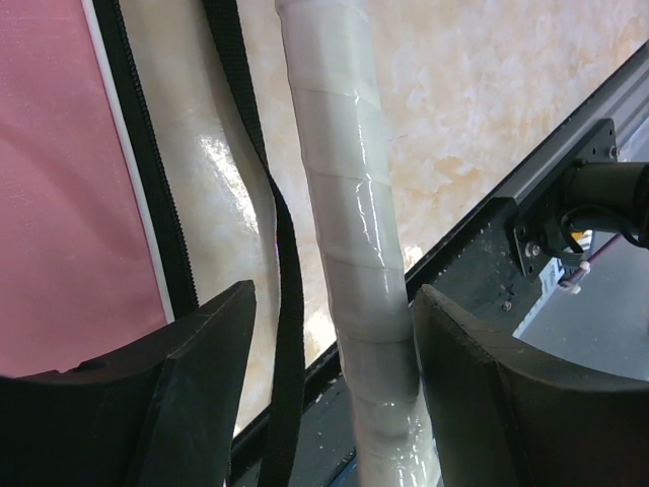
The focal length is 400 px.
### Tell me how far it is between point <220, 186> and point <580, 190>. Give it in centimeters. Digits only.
31.7

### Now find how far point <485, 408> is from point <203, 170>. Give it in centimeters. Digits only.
14.8

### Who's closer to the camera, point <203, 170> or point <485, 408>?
point <485, 408>

